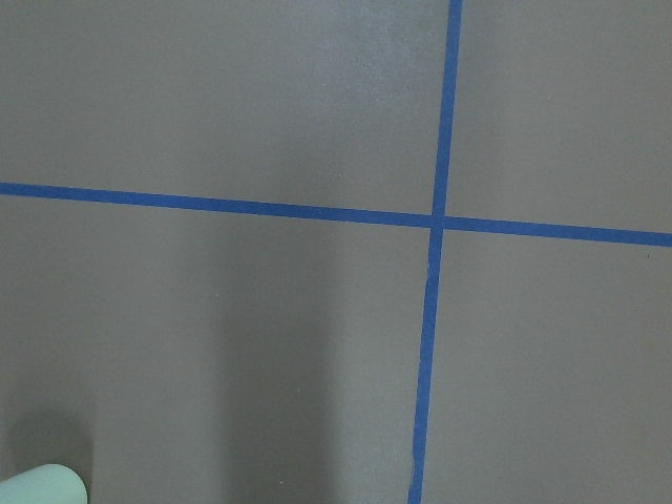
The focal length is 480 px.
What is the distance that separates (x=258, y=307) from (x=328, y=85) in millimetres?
186

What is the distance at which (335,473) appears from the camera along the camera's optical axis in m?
0.38

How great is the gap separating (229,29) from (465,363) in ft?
1.08

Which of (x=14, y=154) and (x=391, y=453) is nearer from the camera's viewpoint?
(x=391, y=453)

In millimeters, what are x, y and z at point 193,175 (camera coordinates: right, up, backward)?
(-116, 61, -394)

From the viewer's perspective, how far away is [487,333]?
37.7 centimetres

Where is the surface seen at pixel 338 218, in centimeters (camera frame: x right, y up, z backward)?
(0.2, 2.5, -38.6)

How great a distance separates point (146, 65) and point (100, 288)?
0.19 metres

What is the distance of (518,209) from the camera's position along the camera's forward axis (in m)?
0.38

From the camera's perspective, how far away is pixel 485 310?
0.38 m

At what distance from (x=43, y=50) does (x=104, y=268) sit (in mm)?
191

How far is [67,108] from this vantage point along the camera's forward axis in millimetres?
402

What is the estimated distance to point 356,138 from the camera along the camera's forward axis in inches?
15.22

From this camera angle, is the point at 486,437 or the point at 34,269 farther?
the point at 34,269

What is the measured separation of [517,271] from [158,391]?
301mm

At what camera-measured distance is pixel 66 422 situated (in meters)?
0.39

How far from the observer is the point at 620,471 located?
36.9cm

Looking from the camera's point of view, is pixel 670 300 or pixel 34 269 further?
pixel 34 269

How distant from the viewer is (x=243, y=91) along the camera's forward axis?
0.39m

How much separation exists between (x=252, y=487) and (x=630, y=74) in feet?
1.44

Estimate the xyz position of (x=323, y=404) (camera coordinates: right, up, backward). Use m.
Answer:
(-0.010, -0.122, -0.383)
